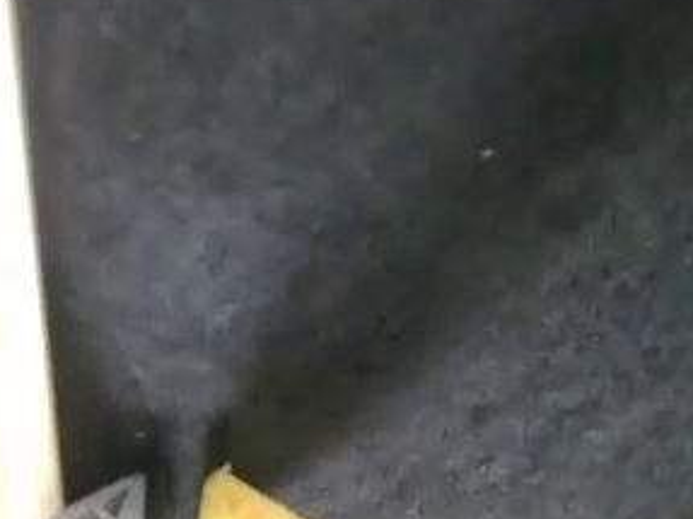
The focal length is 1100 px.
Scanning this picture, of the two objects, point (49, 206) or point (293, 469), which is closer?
point (49, 206)

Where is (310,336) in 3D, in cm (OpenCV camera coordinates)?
(-0.4, 0.8, 11.2)

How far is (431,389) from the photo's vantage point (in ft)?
0.401

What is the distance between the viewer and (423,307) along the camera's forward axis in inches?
4.48

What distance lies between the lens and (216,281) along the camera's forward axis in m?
0.105

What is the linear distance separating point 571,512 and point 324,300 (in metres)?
0.054

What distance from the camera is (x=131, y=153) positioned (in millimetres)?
94

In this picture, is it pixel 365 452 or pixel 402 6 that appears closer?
pixel 402 6

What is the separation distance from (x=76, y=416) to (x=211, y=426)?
15 millimetres

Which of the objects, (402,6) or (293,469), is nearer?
(402,6)

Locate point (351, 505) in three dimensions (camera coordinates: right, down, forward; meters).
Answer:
(0.001, 0.030, 0.132)

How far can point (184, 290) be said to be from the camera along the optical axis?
0.343ft

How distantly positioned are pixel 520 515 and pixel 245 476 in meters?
0.038

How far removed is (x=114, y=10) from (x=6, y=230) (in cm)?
2.3

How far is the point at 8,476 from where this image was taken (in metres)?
0.115

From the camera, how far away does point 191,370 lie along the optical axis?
11.2 centimetres

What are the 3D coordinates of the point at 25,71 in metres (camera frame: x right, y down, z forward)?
(-0.026, -0.015, 0.086)

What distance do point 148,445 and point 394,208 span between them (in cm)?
3.8

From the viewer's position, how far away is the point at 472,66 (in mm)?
97

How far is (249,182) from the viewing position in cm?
9.9
